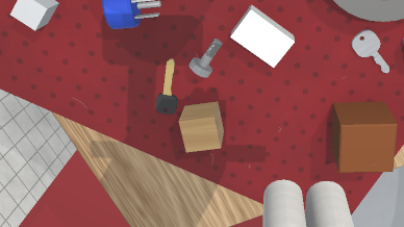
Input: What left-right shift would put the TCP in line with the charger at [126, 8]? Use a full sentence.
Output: The sideways correction needed to align the end effector with the charger at [126, 8] is 11.2 cm to the left.
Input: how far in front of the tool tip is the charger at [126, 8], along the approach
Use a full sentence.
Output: The forward distance from the fingertips along the gripper's axis to the charger at [126, 8] is 25.7 cm.
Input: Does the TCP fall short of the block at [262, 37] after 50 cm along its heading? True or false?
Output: false
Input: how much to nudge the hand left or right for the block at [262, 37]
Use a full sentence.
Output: The lateral move that lines the hand up with the block at [262, 37] is 0.8 cm to the left.
